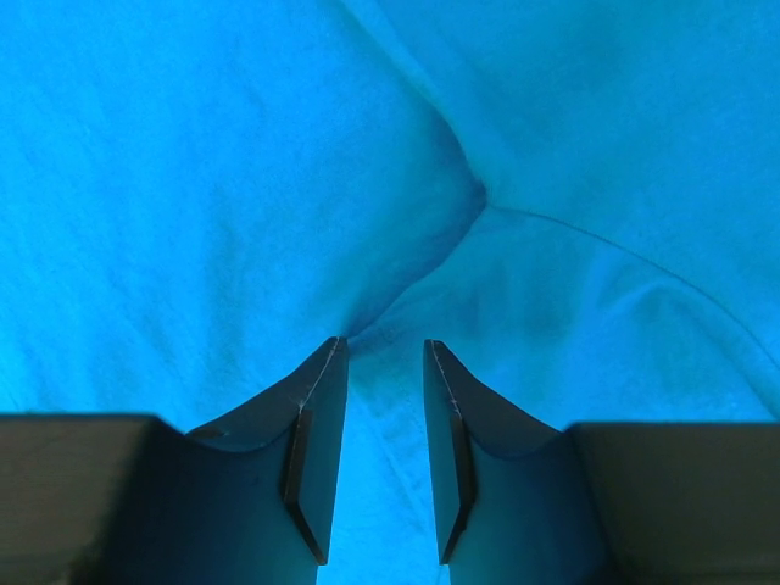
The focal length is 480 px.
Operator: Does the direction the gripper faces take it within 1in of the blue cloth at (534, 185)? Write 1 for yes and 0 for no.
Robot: 0
